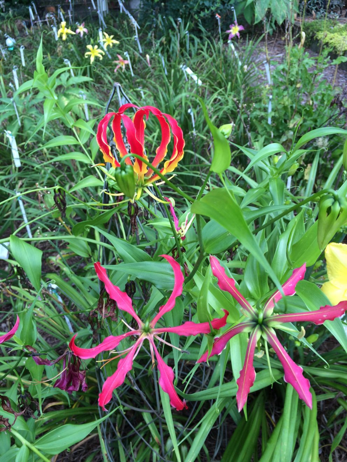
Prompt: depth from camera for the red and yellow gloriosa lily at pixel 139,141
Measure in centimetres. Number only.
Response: 68.8

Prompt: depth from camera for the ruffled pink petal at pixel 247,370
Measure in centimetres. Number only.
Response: 59.2

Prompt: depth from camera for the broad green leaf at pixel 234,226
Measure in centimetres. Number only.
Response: 45.4

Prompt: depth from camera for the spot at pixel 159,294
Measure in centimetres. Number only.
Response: 71.1

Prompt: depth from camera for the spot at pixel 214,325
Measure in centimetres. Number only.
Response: 57.3

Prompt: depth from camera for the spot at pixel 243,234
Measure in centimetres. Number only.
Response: 44.9

